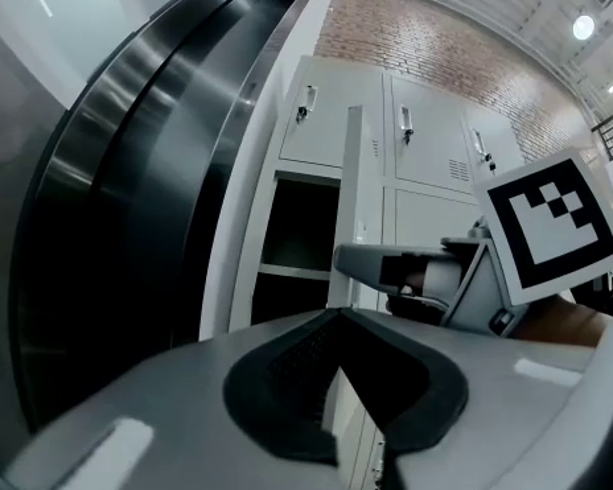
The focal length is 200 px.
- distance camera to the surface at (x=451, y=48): 110.1 centimeters
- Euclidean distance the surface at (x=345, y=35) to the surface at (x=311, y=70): 130.3 centimeters
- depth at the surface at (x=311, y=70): 49.0 centimeters
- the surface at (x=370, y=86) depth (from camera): 48.3 centimeters
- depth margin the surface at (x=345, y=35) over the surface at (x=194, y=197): 82.5 centimeters
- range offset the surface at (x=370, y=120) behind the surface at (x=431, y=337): 39.5 centimeters
